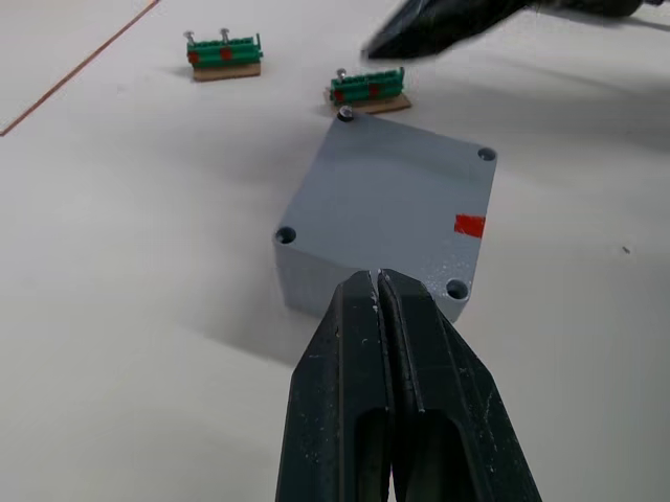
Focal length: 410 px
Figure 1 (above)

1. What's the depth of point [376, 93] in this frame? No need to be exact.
It's roughly 25 centimeters from the lens.
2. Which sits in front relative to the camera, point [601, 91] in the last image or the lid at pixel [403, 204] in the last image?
Closer: the lid at pixel [403, 204] in the last image
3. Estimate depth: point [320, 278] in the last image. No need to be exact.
That's 15 centimeters.
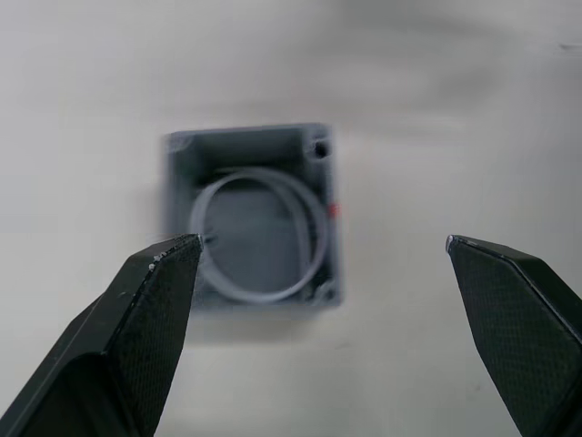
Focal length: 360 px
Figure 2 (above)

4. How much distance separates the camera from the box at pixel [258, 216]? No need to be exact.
It's 18 centimeters away.
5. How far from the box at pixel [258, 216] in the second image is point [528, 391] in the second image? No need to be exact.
13 centimeters or so.
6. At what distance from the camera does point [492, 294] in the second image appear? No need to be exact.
Roughly 8 centimeters from the viewpoint.
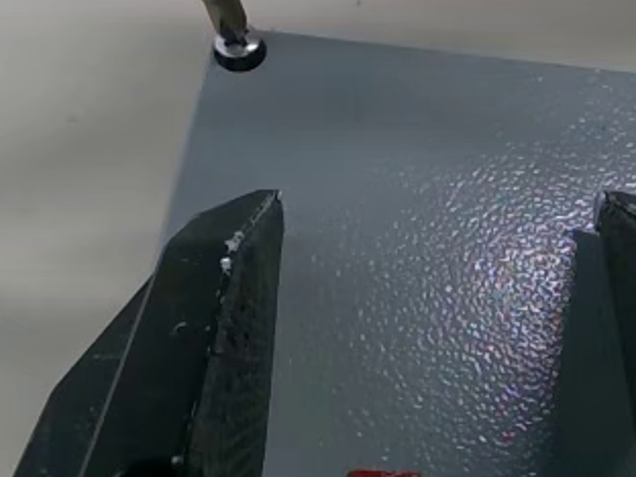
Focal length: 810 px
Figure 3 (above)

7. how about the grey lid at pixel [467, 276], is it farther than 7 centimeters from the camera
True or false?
true
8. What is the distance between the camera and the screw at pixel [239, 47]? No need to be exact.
The depth is 11 centimeters.
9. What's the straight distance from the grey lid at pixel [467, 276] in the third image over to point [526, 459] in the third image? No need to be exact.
Straight line: 2 centimeters.
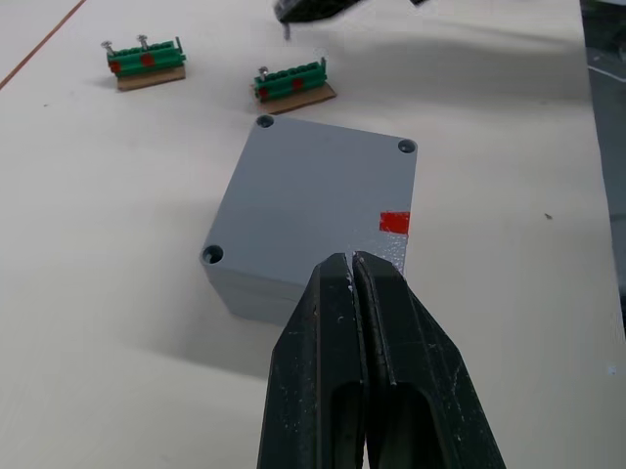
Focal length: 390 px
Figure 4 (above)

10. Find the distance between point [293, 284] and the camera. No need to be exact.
The depth is 13 centimeters.
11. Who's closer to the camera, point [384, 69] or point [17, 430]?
I'd say point [17, 430].
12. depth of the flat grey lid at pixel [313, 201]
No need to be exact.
Roughly 14 centimeters from the viewpoint.
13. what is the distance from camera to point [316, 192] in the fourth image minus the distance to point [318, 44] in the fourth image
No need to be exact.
Something like -13 centimeters.
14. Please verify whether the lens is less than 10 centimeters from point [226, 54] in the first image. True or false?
false
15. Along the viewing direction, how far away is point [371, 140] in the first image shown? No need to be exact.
That's 17 centimeters.
